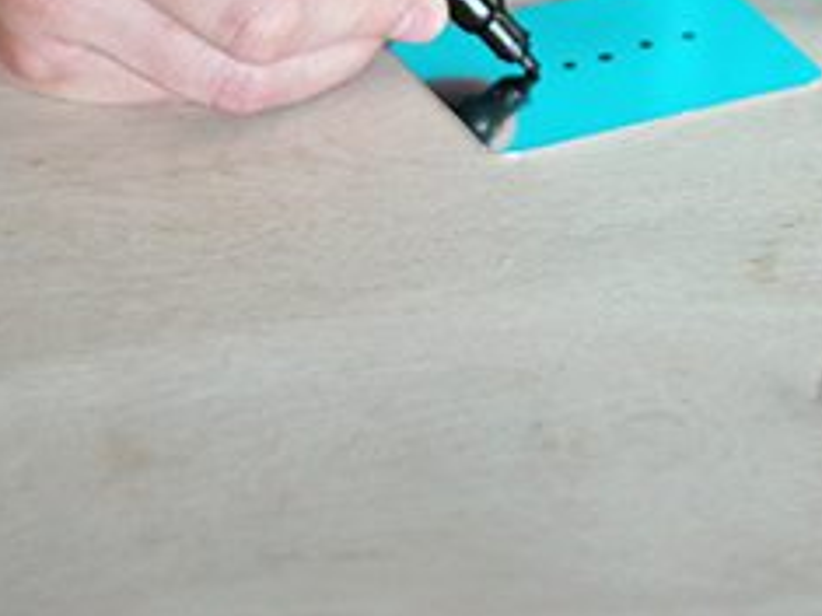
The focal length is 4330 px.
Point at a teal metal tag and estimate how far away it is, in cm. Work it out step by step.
Position in the image: (613, 64)
Opposite edges: (431, 89), (785, 40)
Size in the image = √((785 - 431)² + (89 - 40)²) = 357 px
Actual size ≈ 6.5 cm
Depth = focal length × actual size / size in the image = 4330 × 6.5 / 357 = 78.8 cm
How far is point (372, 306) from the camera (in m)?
0.722
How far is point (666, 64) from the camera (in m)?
0.789
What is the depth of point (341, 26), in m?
0.767
